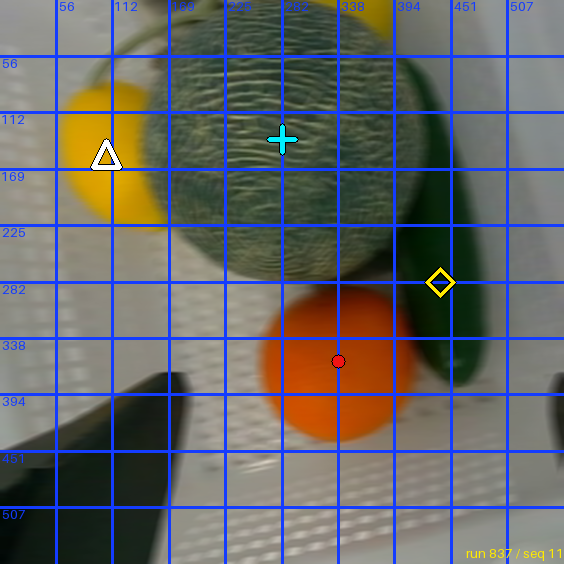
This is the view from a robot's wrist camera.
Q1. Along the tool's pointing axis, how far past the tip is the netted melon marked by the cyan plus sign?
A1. 11.5 centimetres from the fingertips.

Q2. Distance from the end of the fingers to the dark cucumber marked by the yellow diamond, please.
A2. The fingertips are 16.2 centimetres from the dark cucumber marked by the yellow diamond.

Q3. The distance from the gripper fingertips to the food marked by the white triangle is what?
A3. Distance is 23.9 centimetres.

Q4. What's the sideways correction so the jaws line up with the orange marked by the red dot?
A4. Probably 1.4 centimetres left.

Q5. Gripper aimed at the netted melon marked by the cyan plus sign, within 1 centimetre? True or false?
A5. False

